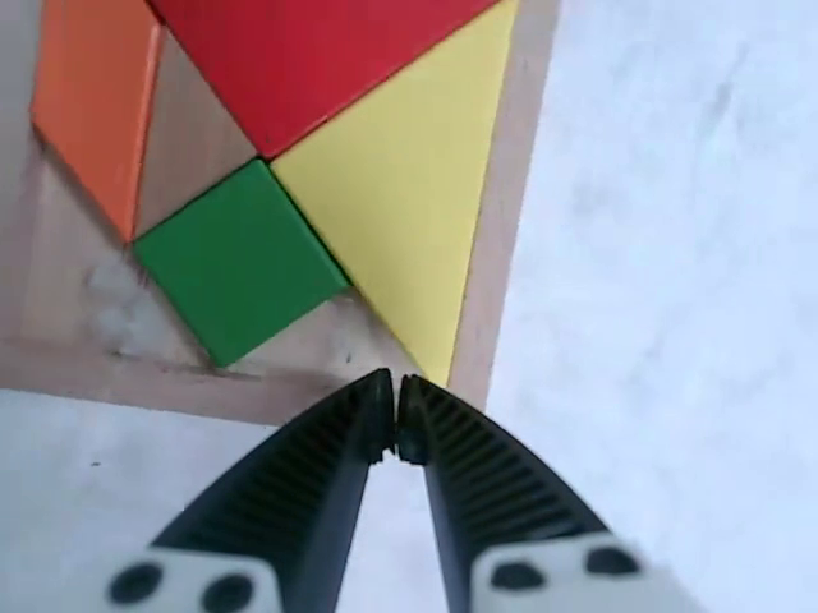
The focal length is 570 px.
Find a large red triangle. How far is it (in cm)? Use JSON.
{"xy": [285, 63], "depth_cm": 12.5}
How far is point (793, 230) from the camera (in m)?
0.143
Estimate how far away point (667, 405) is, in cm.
14.7
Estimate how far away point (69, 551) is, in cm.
14.2
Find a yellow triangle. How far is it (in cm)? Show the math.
Pixel: (385, 179)
Edges: (281, 156), (480, 192)
Apparent size = sqrt((480 - 281)**2 + (192 - 156)**2) = 202 px
True size ~ 4.5 cm
Distance = focal length * true size / apparent size = 570 * 4.5 / 202 = 12.7 cm
